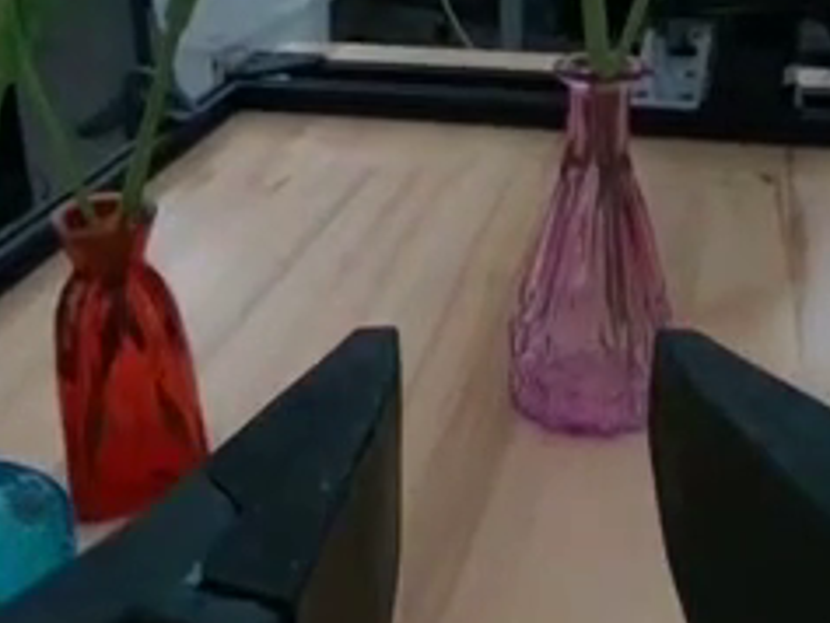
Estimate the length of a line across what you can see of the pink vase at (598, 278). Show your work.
True size ≈ 14.8 cm
Opposite edges: (570, 433), (636, 68)
Apparent size = sqrt((636 - 570)^2 + (433 - 68)^2) = 371 px
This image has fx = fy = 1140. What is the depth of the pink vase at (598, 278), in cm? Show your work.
Depth = focal length * true size / apparent size = 1140 * 14.8 / 371 = 45.5 cm
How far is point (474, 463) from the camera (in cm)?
43.9
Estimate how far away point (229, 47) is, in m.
2.673
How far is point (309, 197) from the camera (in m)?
0.684
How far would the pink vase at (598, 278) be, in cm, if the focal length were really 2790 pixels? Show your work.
Depth = focal length * true size / apparent size = 2790 * 14.8 / 371 = 111.3 cm
